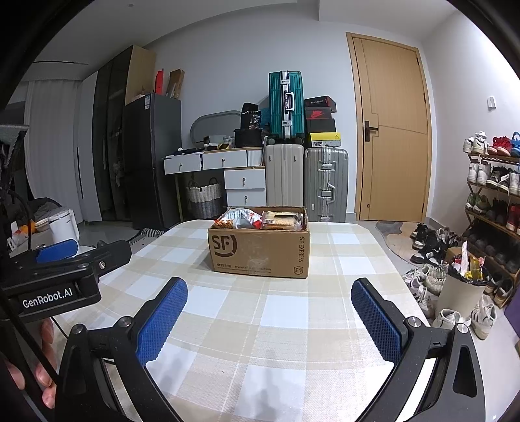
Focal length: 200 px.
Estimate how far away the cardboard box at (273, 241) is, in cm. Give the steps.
True size ≈ 20.2 cm
Opposite edges: (208, 240), (309, 242)
Size in the image = √((309 - 208)² + (242 - 240)²) = 101 px
Depth = focal length · true size / size in the image = 200 · 20.2 / 101 = 40.0 cm
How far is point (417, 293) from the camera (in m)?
0.792
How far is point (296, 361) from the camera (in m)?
0.211
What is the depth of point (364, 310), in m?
0.087
